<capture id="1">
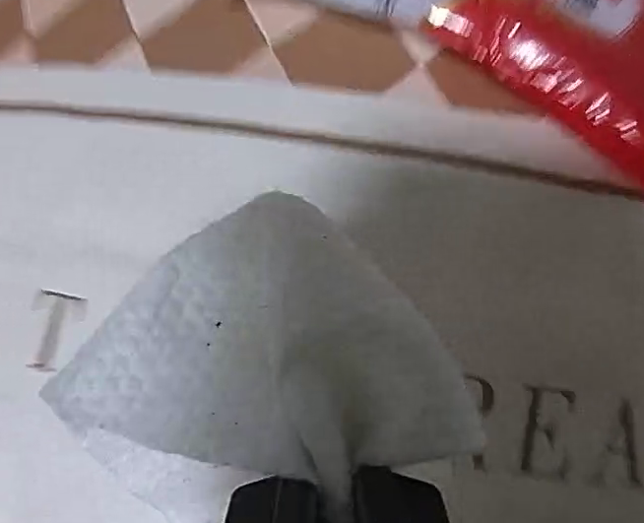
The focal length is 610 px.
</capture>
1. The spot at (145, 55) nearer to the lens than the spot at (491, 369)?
No
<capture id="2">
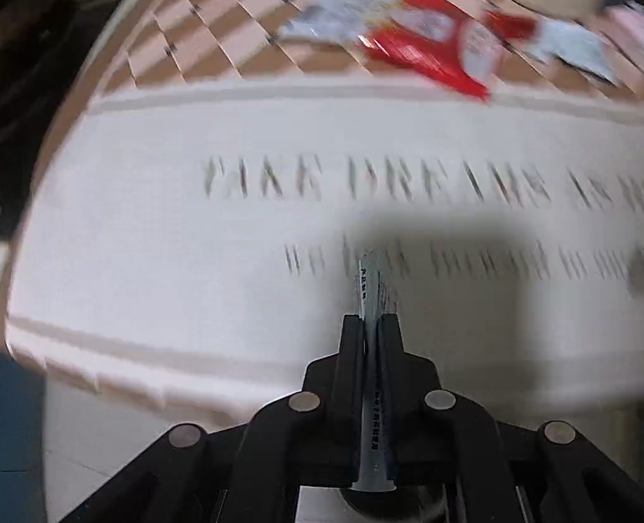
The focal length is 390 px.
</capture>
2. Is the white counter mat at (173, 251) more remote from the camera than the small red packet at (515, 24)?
No
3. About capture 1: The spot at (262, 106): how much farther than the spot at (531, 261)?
The spot at (262, 106) sits 4 centimetres further back.
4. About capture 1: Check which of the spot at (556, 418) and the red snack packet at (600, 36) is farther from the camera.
My answer is the red snack packet at (600, 36).
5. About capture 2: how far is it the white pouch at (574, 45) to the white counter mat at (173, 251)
51 centimetres or so.
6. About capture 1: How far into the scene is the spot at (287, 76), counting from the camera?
I'd estimate 28 centimetres.
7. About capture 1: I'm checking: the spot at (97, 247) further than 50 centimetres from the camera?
No
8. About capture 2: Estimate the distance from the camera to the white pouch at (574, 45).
I'd say 35 centimetres.
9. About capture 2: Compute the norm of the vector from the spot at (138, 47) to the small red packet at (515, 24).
They're about 52 centimetres apart.
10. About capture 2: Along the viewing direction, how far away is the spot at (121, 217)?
Its depth is about 34 centimetres.
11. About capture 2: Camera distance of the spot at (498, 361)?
25 centimetres, roughly.
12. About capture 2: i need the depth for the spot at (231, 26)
Depth: 44 centimetres.
